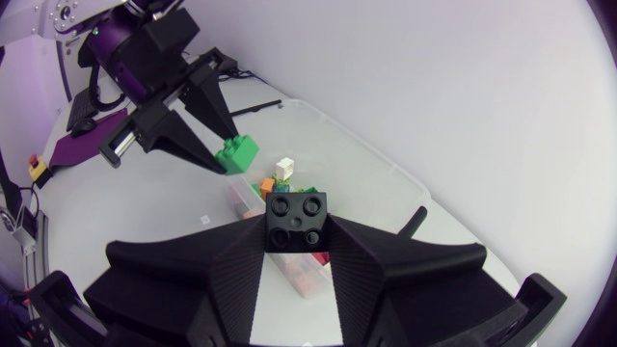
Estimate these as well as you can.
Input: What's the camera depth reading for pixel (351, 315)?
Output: approximately 6.0 cm
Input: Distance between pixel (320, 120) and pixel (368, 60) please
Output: approximately 29.2 cm
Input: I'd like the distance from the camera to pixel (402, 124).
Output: approximately 50.9 cm
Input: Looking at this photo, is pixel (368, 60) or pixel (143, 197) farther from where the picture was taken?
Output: pixel (368, 60)
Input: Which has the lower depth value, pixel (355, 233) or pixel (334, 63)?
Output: pixel (355, 233)
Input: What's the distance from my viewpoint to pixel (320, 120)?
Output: approximately 34.9 cm
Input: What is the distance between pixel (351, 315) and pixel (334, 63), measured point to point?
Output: approximately 64.1 cm
